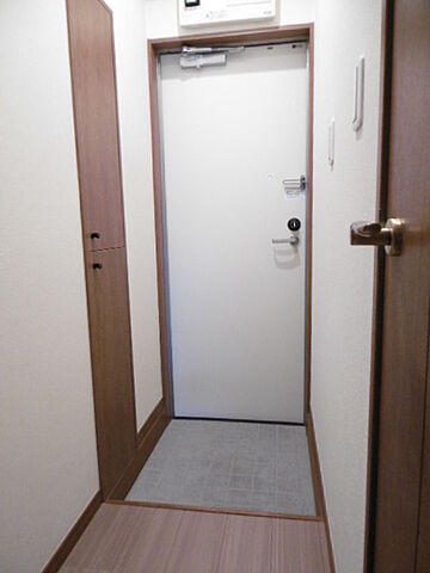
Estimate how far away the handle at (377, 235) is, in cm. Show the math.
Opposite edges: (349, 237), (403, 237)
Actual size ≈ 7.0 cm
Size in the image = 403 − 349 = 54 px
Focal length ≈ 400 px
Depth = focal length × actual size / size in the image = 400 × 7.0 / 54 = 51.9 cm
